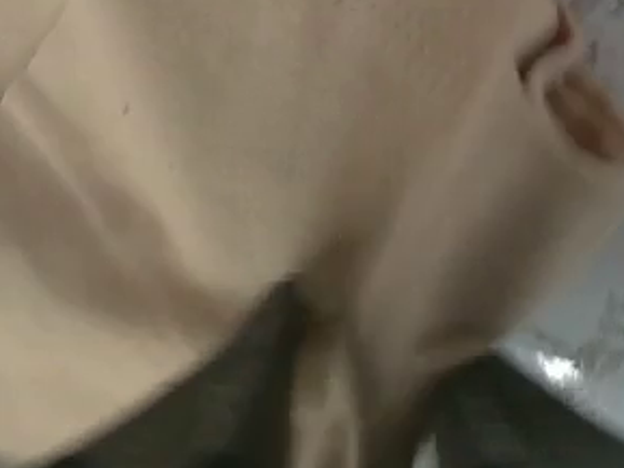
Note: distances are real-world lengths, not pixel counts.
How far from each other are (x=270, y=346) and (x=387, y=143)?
0.04 m

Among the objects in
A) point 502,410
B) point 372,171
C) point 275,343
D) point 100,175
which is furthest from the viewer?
point 100,175

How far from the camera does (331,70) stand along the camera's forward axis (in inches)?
5.34

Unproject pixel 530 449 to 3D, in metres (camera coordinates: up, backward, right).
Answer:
(-0.020, -0.078, 0.020)

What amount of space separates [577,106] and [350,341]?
0.171 ft

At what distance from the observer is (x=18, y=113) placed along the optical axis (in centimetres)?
17.0

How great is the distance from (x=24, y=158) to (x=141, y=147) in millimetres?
30

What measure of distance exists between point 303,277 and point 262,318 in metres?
0.02

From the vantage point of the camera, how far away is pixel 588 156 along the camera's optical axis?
11.8 centimetres

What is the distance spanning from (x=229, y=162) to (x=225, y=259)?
1.8 cm

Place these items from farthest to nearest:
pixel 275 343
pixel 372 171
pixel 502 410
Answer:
pixel 372 171, pixel 275 343, pixel 502 410

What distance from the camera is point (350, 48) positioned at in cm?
13.3

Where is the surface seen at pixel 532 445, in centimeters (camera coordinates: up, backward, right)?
(-2.0, -7.8, 2.1)

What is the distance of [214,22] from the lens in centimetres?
14.1

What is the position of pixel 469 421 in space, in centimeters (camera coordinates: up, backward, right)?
(-1.9, -8.7, 1.6)

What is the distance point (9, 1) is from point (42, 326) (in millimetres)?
64

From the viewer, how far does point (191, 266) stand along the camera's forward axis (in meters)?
0.16

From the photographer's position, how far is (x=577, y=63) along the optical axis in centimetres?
12.2

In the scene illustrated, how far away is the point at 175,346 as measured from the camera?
159 mm

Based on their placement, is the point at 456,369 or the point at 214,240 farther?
the point at 214,240

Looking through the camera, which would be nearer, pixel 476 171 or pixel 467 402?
pixel 467 402

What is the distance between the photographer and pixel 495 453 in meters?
0.08
